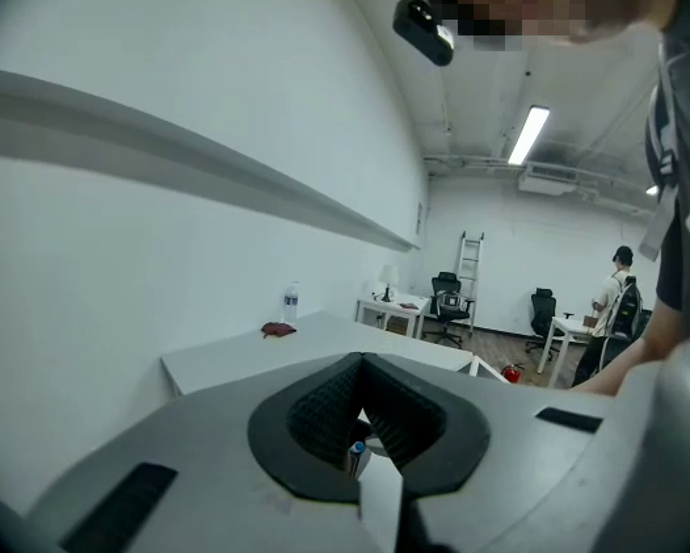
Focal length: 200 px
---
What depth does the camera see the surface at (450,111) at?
approx. 187 cm
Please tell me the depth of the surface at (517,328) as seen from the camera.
approx. 306 cm
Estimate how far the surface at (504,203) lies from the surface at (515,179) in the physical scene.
approx. 64 cm
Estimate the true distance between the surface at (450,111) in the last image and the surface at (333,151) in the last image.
approx. 229 cm
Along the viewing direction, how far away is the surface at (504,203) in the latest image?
approx. 313 cm
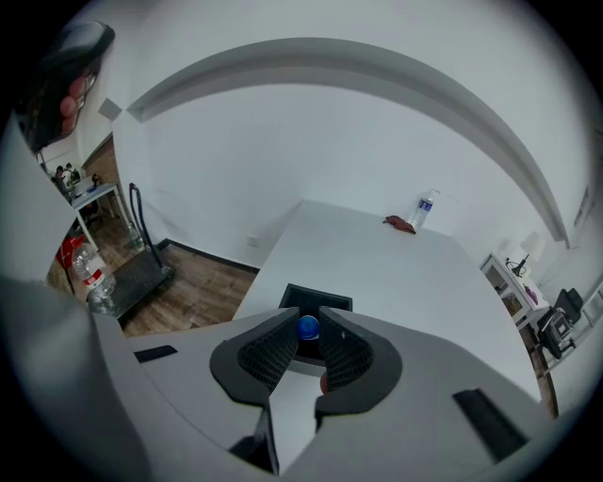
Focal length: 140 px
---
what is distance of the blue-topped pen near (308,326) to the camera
approx. 10 cm
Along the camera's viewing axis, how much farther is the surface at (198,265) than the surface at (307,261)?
approx. 68 cm
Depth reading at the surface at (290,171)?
approx. 65 cm
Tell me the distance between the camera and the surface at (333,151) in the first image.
approx. 86 cm
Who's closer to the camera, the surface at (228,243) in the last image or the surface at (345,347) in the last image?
the surface at (345,347) in the last image
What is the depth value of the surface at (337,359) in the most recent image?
approx. 8 cm
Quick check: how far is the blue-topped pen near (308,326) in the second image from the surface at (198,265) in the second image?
approx. 129 cm
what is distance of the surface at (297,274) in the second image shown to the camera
approx. 31 cm
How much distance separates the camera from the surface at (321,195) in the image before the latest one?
approx. 88 cm
